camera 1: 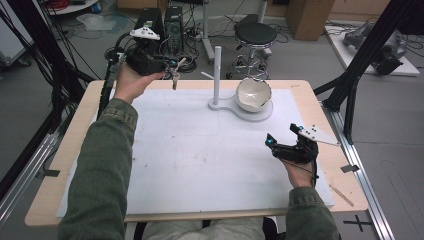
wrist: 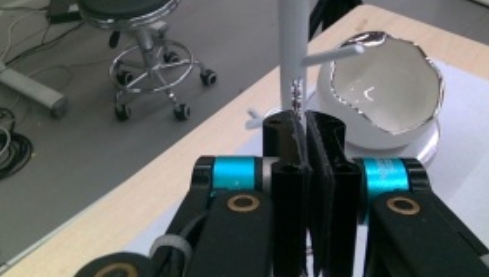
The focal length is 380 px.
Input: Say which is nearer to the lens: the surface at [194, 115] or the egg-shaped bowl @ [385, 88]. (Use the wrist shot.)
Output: Pretty sure it's the egg-shaped bowl @ [385, 88].
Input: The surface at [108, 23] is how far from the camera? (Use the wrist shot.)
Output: Roughly 43.5 inches.
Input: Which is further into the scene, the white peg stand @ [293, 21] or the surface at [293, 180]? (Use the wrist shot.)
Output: The white peg stand @ [293, 21], by depth.
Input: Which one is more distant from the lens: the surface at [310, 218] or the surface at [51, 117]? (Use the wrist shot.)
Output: The more distant is the surface at [51, 117].
